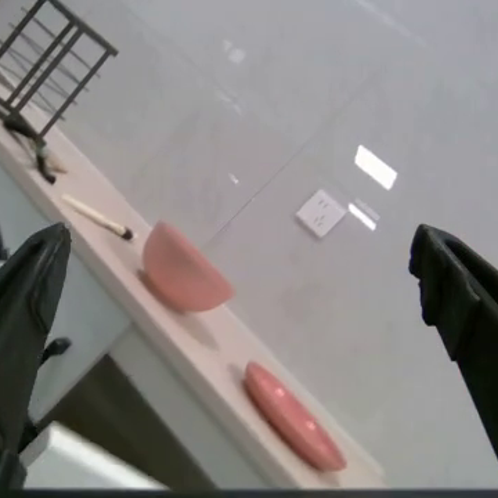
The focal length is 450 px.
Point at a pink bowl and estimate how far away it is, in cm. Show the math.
Position in the image: (184, 281)
Edge pixels: (146, 242), (212, 308)
Size in pixels = √((212 - 146)² + (308 - 242)²) = 93 px
Physical size ≈ 11.8 cm
Distance from the camera = focal length × physical size / size in pixels = 450 × 11.8 / 93 = 57.1 cm
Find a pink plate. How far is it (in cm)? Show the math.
Position in the image: (307, 450)
Edge pixels: (246, 369), (335, 469)
Size in pixels = √((335 - 246)² + (469 - 369)²) = 134 px
Physical size ≈ 14.7 cm
Distance from the camera = focal length × physical size / size in pixels = 450 × 14.7 / 134 = 49.4 cm
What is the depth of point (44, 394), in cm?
51.2
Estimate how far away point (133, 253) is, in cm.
67.8
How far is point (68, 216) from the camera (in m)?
0.54
